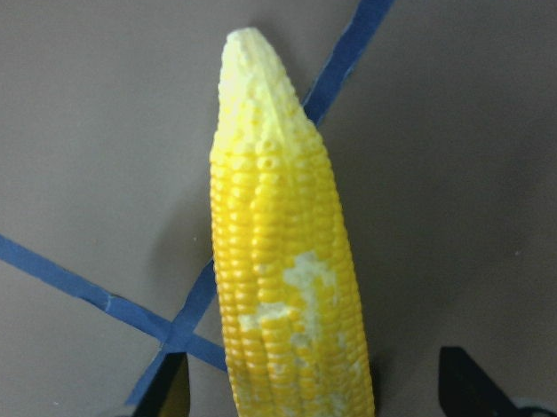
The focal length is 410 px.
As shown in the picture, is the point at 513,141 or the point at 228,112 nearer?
the point at 228,112

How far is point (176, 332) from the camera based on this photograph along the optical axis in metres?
0.176

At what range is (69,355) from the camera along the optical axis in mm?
179

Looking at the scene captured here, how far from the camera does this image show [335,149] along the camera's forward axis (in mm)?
158

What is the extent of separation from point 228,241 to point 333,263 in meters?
0.033

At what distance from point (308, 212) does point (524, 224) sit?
3.91 inches

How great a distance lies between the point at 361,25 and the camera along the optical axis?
0.148 meters

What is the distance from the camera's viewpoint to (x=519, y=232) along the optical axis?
16.6 cm

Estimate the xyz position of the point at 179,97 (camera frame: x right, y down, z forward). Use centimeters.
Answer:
(-3.7, -4.1, 15.3)

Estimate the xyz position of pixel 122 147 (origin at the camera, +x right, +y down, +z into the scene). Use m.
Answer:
(-0.060, -0.023, 0.158)

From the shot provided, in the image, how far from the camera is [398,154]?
0.159 meters

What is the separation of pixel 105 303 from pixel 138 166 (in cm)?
6.1

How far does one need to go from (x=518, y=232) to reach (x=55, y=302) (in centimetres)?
19.3

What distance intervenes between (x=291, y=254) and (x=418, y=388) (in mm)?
108

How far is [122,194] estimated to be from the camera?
0.162 metres

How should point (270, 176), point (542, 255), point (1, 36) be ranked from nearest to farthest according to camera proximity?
point (270, 176), point (1, 36), point (542, 255)

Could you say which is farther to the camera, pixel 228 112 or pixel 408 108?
pixel 408 108

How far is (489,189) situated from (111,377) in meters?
0.178

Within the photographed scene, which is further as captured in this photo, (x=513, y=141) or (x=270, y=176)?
(x=513, y=141)

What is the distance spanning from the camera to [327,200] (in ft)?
0.420

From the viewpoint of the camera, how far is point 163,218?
0.539 ft

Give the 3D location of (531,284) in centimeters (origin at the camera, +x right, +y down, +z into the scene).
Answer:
(10.6, 3.2, 17.2)

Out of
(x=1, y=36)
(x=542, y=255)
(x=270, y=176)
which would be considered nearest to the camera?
(x=270, y=176)
